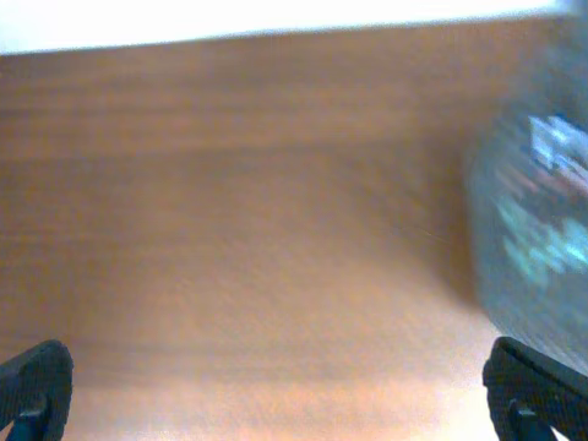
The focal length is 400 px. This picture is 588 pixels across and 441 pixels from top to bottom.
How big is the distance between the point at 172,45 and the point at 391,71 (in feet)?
0.92

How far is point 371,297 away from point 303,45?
12.49 inches

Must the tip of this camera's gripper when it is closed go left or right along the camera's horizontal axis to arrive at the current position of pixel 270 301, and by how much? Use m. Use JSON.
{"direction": "left", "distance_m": 0.026}

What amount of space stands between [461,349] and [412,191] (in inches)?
7.09

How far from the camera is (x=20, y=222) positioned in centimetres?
48.8

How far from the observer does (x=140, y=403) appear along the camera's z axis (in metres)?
0.44

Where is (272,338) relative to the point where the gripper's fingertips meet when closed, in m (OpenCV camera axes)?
(-0.023, 0.097, 0.346)

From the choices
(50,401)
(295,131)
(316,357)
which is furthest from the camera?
(295,131)

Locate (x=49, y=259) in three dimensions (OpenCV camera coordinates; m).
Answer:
(-0.295, 0.047, 0.478)

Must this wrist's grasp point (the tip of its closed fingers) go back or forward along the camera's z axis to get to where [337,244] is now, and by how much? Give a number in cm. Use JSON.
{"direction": "forward", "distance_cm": 35.8}

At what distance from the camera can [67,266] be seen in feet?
1.56

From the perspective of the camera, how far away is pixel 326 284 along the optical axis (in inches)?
17.59

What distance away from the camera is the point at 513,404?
0.252 ft

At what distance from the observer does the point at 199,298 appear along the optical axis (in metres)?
0.46

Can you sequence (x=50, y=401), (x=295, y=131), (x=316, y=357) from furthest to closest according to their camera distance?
(x=295, y=131)
(x=316, y=357)
(x=50, y=401)

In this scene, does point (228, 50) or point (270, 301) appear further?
point (228, 50)

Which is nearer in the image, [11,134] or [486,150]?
[486,150]

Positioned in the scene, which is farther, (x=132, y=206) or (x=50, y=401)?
(x=132, y=206)

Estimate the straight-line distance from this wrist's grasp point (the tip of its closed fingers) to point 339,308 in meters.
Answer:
0.36

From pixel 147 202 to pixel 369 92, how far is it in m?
0.30

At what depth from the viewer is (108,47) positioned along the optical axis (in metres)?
0.52

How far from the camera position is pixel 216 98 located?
49.5 centimetres

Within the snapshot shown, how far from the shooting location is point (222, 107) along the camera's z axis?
19.37 inches

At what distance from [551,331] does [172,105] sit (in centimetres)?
49.3

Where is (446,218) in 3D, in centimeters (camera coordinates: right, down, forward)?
(17.2, -0.2, 44.8)

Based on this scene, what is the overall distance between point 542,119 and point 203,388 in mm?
493

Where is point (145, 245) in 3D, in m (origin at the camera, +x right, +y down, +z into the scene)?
(-0.176, 0.030, 0.471)
